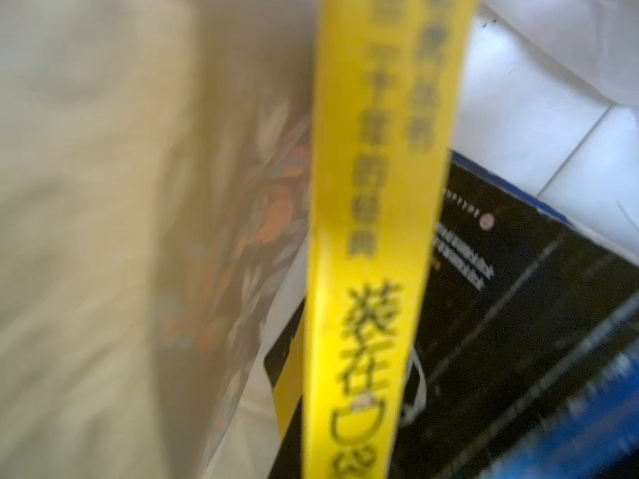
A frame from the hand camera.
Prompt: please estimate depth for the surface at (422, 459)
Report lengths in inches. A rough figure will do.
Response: Roughly 5 in

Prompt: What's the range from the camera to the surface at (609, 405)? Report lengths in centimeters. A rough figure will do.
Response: Roughly 8 cm

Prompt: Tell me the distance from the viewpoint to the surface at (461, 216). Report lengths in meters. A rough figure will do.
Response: Roughly 0.13 m

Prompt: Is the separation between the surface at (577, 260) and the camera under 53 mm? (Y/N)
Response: N

